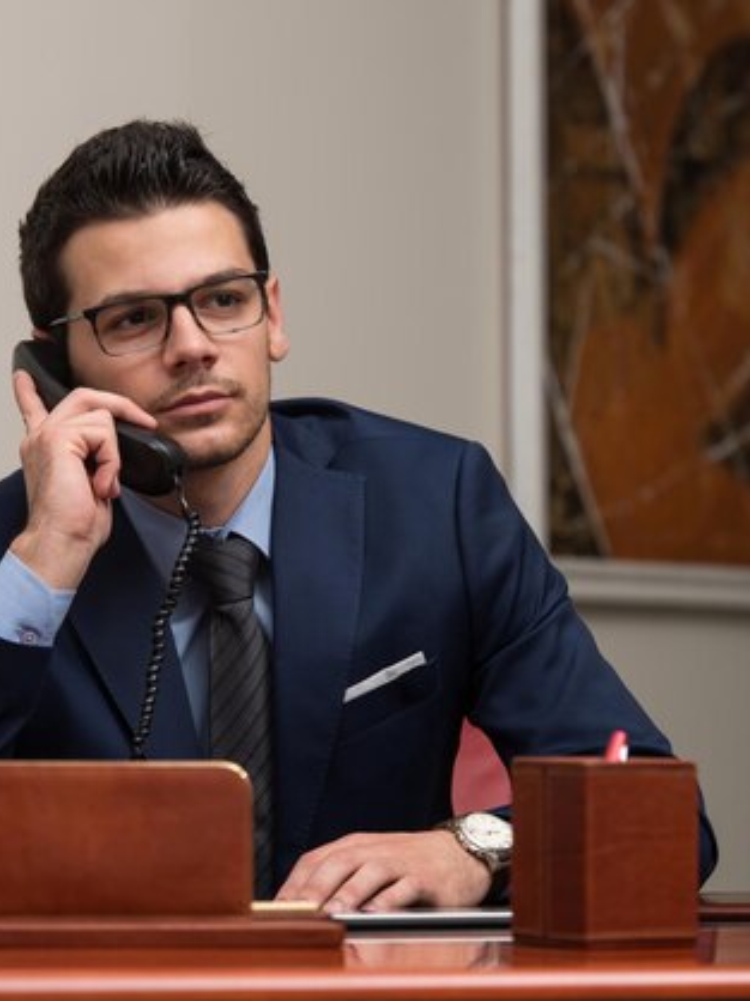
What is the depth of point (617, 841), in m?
4.089
